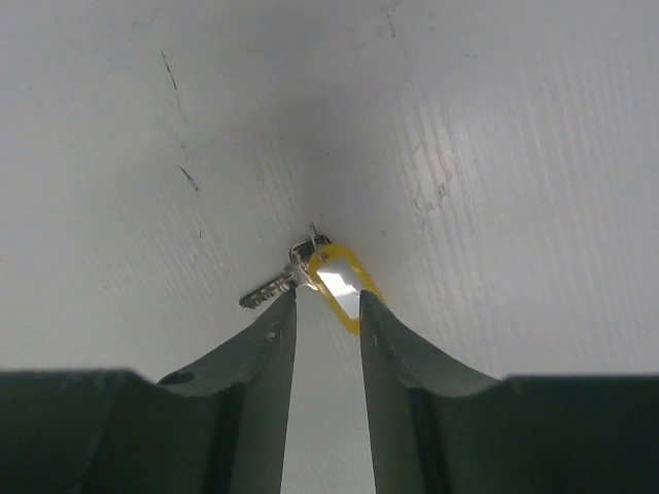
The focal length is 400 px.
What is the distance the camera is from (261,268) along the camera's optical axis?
7.26 inches

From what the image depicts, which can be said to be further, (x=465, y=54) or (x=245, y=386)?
(x=465, y=54)

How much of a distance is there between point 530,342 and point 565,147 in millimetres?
87

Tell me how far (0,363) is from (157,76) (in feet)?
0.577

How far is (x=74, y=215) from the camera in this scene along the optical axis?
0.184 m

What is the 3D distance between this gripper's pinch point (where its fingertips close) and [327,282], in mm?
34

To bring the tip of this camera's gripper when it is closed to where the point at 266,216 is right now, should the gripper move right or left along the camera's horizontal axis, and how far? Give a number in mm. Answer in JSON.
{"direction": "left", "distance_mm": 27}

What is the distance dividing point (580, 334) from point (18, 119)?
0.267 metres

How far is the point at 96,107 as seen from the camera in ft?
0.552

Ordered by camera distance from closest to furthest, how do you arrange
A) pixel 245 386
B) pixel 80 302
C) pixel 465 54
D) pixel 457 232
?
1. pixel 245 386
2. pixel 465 54
3. pixel 457 232
4. pixel 80 302

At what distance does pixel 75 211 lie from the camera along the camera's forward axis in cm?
18.3

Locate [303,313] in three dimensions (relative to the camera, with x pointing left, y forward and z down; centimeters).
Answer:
(1.3, 19.0, 2.9)

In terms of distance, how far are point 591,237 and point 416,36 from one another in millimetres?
110

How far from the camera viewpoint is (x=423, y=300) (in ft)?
0.599

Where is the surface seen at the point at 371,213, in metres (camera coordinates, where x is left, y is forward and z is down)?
(-0.017, 0.173, -0.017)

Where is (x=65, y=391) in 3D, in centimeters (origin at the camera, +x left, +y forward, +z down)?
(2.2, 3.3, 1.1)

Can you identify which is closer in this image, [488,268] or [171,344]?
[488,268]

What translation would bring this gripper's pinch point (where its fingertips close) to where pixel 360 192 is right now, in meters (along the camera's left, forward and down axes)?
(-0.014, 0.021, -0.043)

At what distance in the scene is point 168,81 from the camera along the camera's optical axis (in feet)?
0.534

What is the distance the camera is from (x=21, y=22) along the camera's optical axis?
16.0cm

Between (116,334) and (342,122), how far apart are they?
152 millimetres

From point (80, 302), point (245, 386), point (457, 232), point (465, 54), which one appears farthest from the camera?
point (80, 302)

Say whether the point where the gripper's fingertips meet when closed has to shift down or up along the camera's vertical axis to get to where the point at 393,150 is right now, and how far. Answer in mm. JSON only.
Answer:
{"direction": "up", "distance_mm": 59}

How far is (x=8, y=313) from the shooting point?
20.3 centimetres

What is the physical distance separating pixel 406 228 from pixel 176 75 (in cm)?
11.4

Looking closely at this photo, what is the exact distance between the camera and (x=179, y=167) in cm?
17.3
